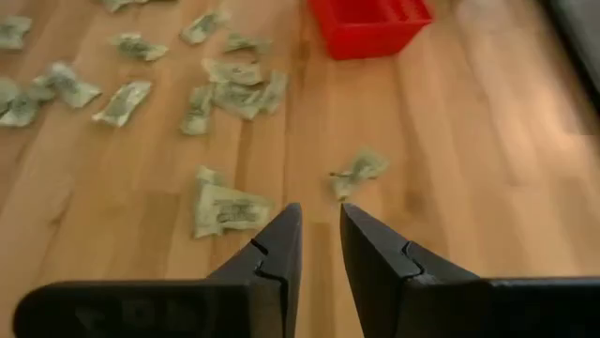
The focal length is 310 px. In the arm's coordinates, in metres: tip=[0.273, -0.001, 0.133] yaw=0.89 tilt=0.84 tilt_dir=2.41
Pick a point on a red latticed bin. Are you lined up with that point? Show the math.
Red latticed bin: pixel (369, 27)
Where the gripper would land if lowered vertically: (301, 277)
Gap right in the picture ≈ 0.066 m
Gap up in the picture ≈ 0.227 m
Picture right, in the arm's axes = (cos(yaw), sin(yaw)) = (cos(0.89), sin(0.89)) = (0.629, 0.777)
Picture up, in the arm's axes = (-sin(yaw), cos(yaw)) = (-0.777, 0.629)
Move = gap right * picture right + gap up * picture up = 0.066 * (0.629, 0.777) + 0.227 * (-0.777, 0.629) = (-0.135, 0.194) m
Goal = tip + move = (0.273, -0.001) + (-0.135, 0.194) = (0.138, 0.193) m
Length of the move = sqrt((-0.135)^2 + 0.194^2) = 0.236 m
Lined up (within 0.02 m)? 0.236 >= 0.02, so no
